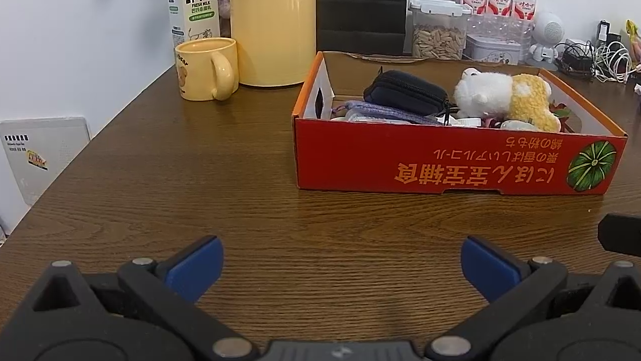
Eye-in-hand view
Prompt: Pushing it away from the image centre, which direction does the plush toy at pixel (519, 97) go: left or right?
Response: right

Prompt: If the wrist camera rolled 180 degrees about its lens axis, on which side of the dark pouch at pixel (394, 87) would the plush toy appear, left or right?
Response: left

